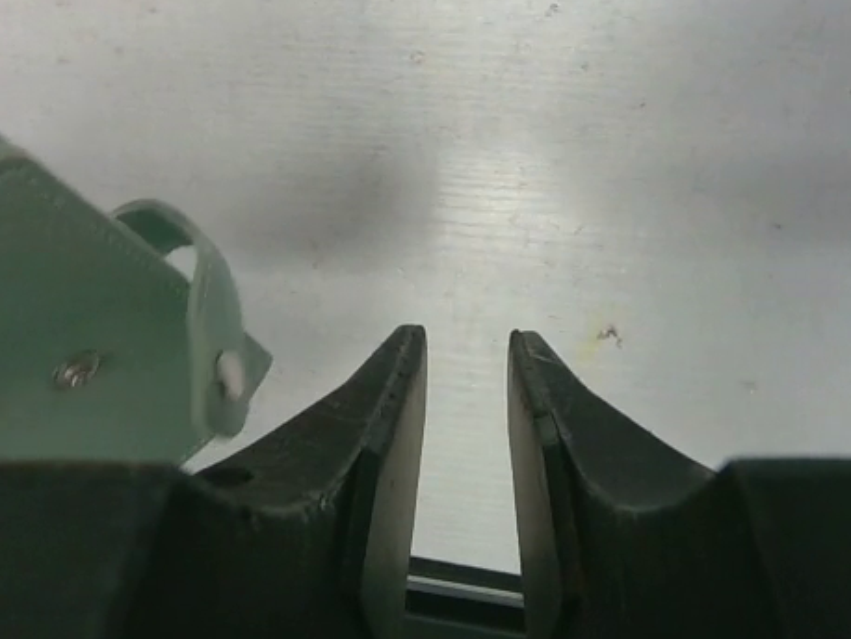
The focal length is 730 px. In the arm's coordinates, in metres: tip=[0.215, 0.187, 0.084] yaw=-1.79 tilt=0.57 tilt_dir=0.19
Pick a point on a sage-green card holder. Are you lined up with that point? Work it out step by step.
Sage-green card holder: at (51, 340)
Going straight down, the gripper lands at: (537, 218)
Offset right in the image ≈ -0.062 m
Offset up in the image ≈ 0.012 m, ignoring height (the point only appears below the landing spot because of the viewpoint)
Image right, in the arm's axes = (cos(yaw), sin(yaw)) = (cos(-1.79), sin(-1.79)) = (-0.217, -0.976)
Image up, in the arm's axes = (-sin(yaw), cos(yaw)) = (0.976, -0.217)
Move = offset right × image right + offset up × image up = -0.062 × (-0.217, -0.976) + 0.012 × (0.976, -0.217) = (0.025, 0.058) m
Goal = tip + move = (0.215, 0.187) + (0.025, 0.058) = (0.240, 0.245) m
Length of the move = √(0.025² + 0.058²) = 0.063 m
Lined up (within 0.02 m)? 0.063 ≥ 0.02, so no
